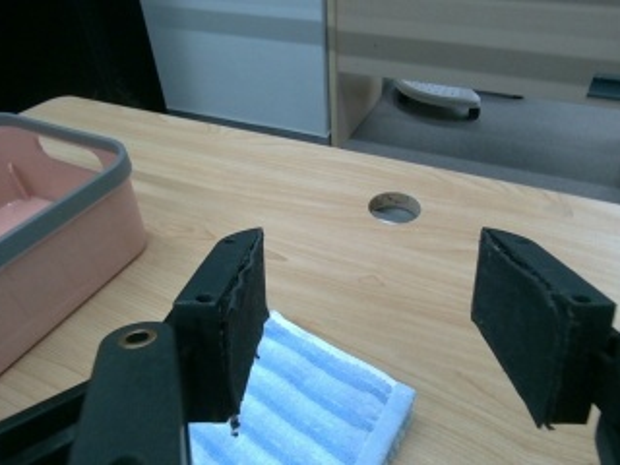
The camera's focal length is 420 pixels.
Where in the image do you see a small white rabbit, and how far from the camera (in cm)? not in the image
